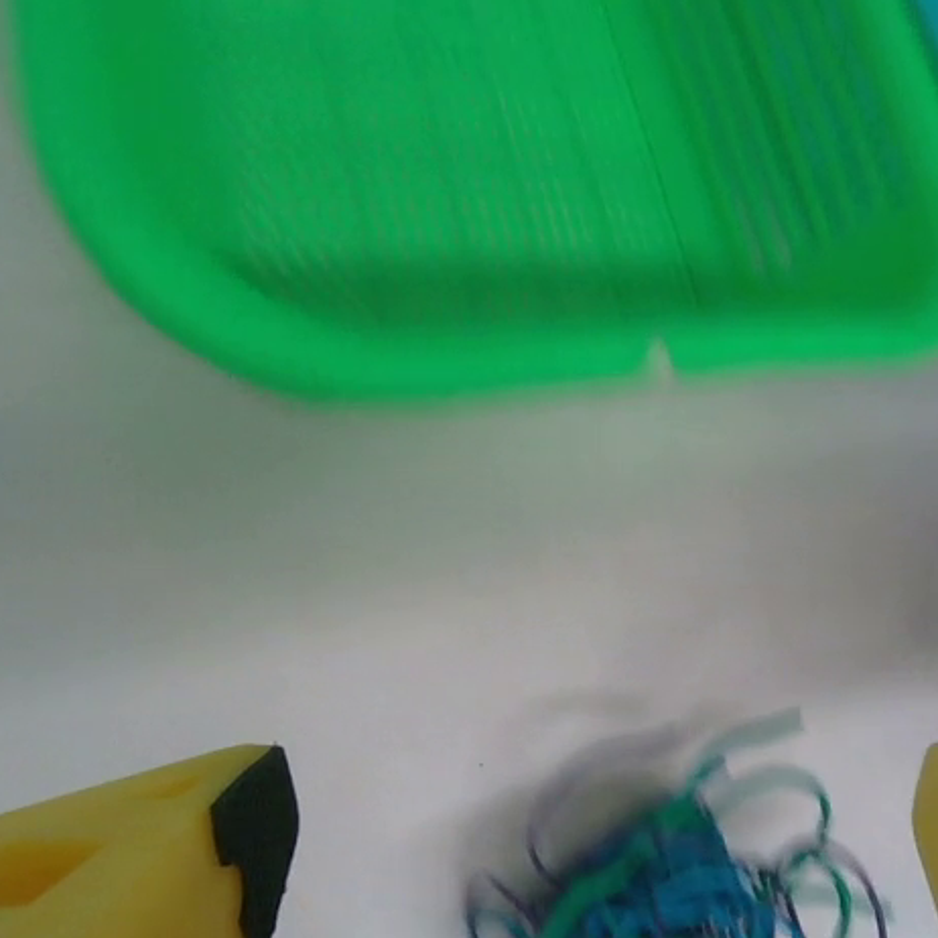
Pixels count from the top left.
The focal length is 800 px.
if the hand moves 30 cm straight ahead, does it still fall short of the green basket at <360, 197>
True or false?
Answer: false
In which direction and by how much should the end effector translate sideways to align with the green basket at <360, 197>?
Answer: 0.080 m left
